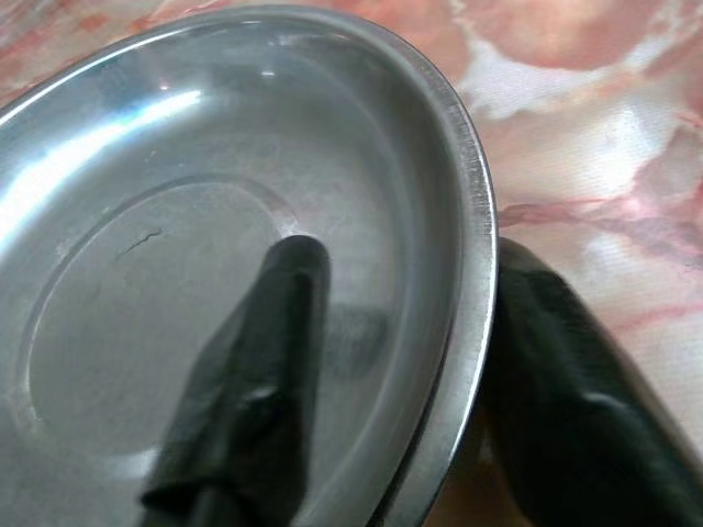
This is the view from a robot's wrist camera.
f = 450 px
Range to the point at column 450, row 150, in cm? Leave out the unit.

9.3

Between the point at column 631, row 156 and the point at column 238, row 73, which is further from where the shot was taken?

point at column 238, row 73

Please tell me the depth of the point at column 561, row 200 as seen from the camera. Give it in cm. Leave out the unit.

11.4

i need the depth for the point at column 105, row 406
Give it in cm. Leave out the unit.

12.3

